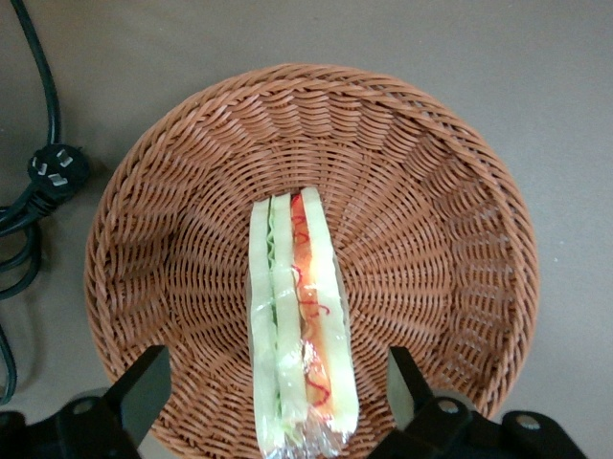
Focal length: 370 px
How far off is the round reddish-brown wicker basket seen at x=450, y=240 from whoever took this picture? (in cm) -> 27.1 cm
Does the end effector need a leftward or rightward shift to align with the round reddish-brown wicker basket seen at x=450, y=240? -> right
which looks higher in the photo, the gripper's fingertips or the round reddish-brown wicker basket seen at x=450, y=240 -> the round reddish-brown wicker basket seen at x=450, y=240
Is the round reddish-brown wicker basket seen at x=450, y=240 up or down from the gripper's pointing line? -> up
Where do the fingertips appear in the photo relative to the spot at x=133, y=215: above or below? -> below
